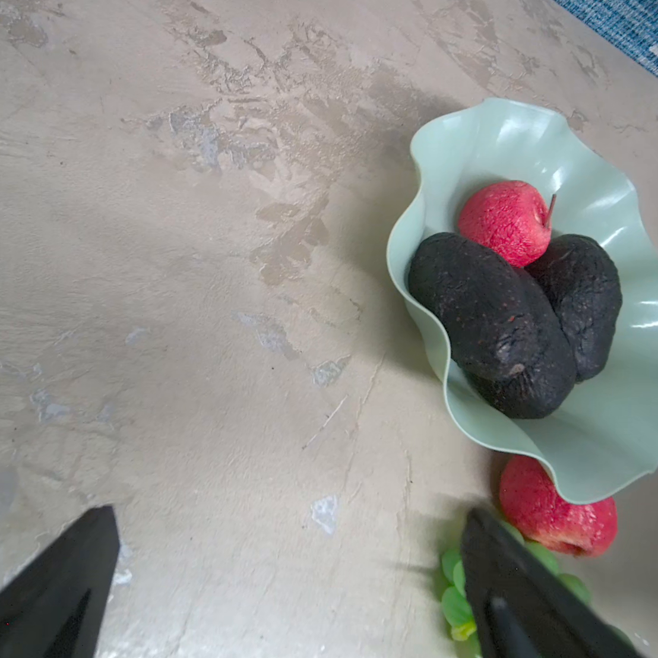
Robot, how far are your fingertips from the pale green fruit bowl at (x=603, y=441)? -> Estimated at 238 mm.
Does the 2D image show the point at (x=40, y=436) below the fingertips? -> No.
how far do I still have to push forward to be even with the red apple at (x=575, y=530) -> Roughly 76 mm.
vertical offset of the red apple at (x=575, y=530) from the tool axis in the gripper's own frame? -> The gripper's vertical error to the red apple at (x=575, y=530), expressed in its own frame, is 107 mm down.
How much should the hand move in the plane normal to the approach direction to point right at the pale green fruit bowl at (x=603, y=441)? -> The gripper should go 190 mm to the right and 86 mm down.
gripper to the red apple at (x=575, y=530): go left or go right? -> Right.
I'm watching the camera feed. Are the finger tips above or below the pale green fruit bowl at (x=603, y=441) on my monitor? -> In the picture, the finger tips are below the pale green fruit bowl at (x=603, y=441).
